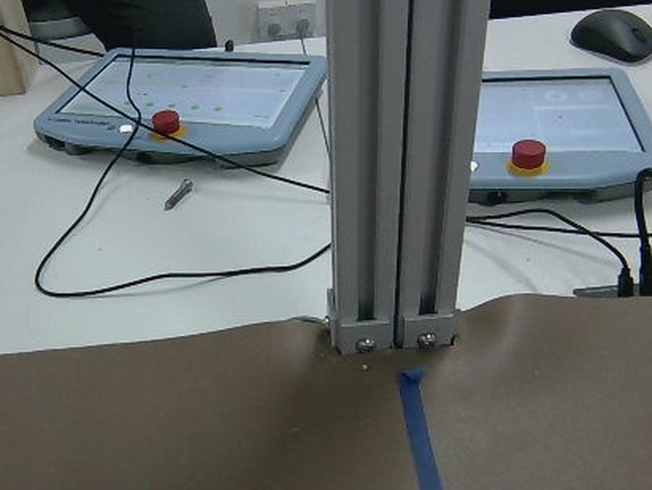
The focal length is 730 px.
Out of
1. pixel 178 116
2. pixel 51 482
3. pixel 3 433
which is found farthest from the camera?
pixel 178 116

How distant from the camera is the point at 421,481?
0.34m

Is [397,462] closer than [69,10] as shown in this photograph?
Yes

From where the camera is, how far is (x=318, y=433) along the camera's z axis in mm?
359

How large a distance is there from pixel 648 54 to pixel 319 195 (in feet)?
1.56

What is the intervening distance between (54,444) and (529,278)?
40.6 centimetres

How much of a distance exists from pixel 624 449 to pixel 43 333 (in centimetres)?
43.3

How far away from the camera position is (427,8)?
0.959ft

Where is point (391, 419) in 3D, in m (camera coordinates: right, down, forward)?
(0.032, 0.087, 0.365)

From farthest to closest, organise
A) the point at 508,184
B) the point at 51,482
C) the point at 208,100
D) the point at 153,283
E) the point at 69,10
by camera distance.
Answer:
the point at 69,10 → the point at 208,100 → the point at 508,184 → the point at 153,283 → the point at 51,482

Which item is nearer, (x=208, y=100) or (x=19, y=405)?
(x=19, y=405)

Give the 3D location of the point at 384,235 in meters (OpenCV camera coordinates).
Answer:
(0.027, -0.004, 0.351)

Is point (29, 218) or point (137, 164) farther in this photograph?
point (137, 164)

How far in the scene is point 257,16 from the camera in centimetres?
225.4

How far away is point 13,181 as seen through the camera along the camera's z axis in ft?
2.51

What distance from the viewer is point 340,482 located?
1.103 ft

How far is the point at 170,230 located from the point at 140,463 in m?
0.36

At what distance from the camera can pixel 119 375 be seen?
1.292 ft

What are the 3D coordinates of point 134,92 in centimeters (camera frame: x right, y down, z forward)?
(-22.6, -18.0, 85.7)

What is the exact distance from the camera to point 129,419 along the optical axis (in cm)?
36.9

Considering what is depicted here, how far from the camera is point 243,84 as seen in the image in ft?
2.81

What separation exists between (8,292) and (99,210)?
0.13 metres

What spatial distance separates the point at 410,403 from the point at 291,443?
6.4cm
